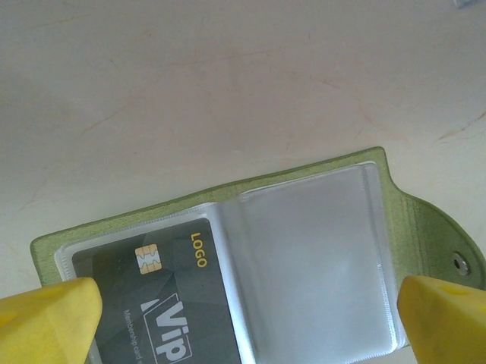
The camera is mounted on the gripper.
What's the fingertip-to-target distance if the target is the card holder at (319, 174), in mm? Use a full sentence.
Measured at the fingertips, my distance to the card holder at (319, 174) is 72 millimeters.
sideways offset the dark card at (162, 302) vs gripper
(Unit: mm) Use a full sentence.
To be in line with the dark card at (162, 302), the fingertips should slide 36 millimeters left.
Report the distance the dark card at (162, 302) lies ahead of the fingertips along the gripper's heading. (Unit: mm) Use a full sentence.
The dark card at (162, 302) lies ahead of the gripper tips, along the gripper axis, by 23 millimeters.
Tell me whether the hand should shift up or down, as the wrist camera sees it, to point at the dark card at (162, 302). Use a full sentence.
In the gripper's camera frame, the direction toward the dark card at (162, 302) is down.
